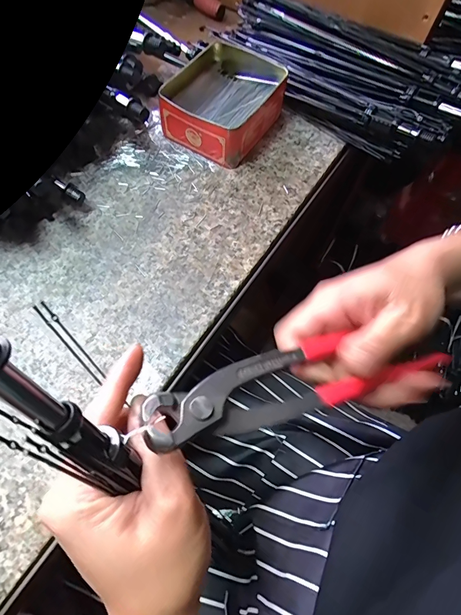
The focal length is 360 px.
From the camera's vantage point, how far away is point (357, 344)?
190 millimetres

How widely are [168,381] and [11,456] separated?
0.121 metres

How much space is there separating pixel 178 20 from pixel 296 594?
0.714m

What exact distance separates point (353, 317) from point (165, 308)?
0.537 ft

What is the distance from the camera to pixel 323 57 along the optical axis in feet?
1.328

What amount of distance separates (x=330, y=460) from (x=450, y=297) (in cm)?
21.7

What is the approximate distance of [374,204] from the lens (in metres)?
1.291

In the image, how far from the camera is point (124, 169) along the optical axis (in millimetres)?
377

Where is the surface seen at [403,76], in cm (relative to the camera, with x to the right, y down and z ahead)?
(18.4, -24.6, 38.0)

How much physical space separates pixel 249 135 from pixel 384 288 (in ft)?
0.810

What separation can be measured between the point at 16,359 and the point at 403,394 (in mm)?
284

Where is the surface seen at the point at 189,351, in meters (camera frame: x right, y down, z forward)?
(-0.035, 0.037, 0.298)

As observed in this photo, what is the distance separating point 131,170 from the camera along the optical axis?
376mm

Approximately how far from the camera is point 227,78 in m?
0.416

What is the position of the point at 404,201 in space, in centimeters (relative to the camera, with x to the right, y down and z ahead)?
(58.9, -35.8, 120.9)

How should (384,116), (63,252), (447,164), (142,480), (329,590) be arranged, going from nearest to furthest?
(142,480), (329,590), (63,252), (384,116), (447,164)

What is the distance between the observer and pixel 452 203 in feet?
3.689

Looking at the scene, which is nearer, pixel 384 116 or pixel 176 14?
pixel 384 116

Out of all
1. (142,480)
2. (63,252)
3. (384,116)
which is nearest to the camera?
(142,480)

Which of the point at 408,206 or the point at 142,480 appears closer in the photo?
the point at 142,480

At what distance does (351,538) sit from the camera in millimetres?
265

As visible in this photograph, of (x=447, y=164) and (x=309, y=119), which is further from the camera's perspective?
(x=447, y=164)

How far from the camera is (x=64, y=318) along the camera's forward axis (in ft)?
0.992
